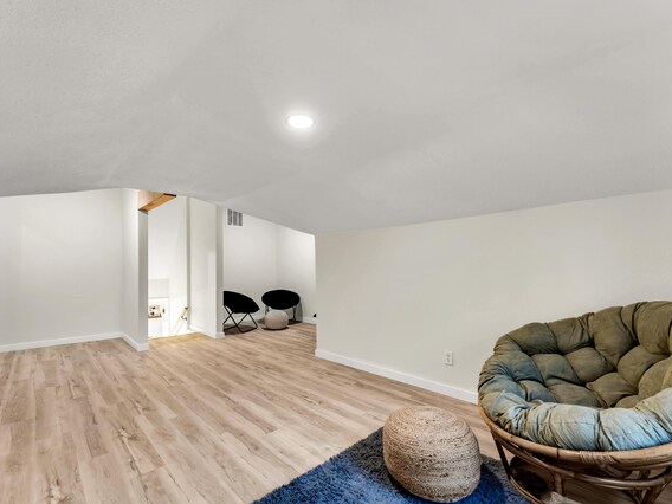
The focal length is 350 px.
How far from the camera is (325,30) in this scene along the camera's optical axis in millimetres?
1252

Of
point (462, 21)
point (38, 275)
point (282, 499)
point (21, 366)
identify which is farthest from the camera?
point (38, 275)

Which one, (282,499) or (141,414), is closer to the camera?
(282,499)

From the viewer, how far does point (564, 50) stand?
128cm

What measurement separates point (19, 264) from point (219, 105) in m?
4.99

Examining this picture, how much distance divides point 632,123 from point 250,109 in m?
1.77

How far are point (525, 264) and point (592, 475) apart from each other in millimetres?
1464

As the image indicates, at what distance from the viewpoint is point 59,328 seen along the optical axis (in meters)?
5.02

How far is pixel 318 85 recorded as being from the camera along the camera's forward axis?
60.8 inches

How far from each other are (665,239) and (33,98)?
3121mm

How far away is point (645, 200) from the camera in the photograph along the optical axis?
81.9 inches

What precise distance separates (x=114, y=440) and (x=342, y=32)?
266 centimetres

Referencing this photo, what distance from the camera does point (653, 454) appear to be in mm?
1154

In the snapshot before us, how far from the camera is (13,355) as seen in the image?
14.5 ft

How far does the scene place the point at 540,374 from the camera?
1.96 m

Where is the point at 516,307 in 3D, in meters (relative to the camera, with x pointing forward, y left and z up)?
(2.57, -1.31, -0.40)

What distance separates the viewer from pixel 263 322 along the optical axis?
6784 millimetres

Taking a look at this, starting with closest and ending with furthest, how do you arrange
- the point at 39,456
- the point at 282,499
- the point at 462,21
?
the point at 462,21 → the point at 282,499 → the point at 39,456

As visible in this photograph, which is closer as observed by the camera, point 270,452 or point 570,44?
point 570,44

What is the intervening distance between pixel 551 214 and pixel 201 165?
2.43 metres

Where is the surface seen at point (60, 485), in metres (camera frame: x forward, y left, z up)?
(1.77, 1.42, -1.21)

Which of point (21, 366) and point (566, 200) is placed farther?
point (21, 366)

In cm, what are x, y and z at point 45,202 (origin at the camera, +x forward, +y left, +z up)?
(495, 421, 71)
